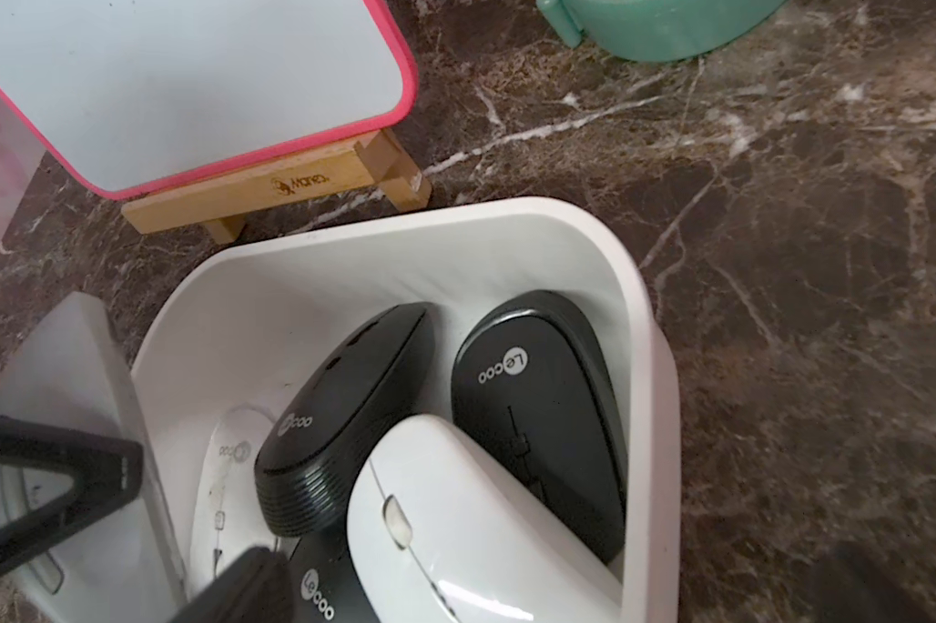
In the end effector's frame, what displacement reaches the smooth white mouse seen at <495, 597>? I'd say 0.5 inches to the left, 2.9 inches down and 1.9 inches forward.
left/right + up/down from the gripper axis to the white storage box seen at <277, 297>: The sideways and vertical offset from the gripper's axis to the white storage box seen at <277, 297> is 5.1 inches to the left and 2.7 inches down.
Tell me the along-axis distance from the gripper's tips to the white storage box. Roughly 7.4 inches.
